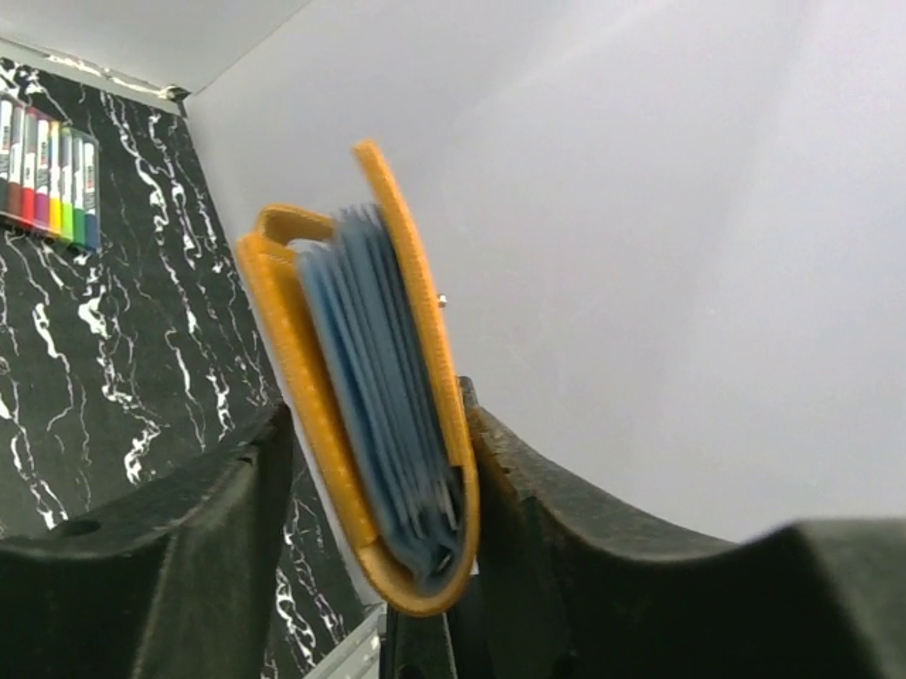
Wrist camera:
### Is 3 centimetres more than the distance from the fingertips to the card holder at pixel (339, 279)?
No.

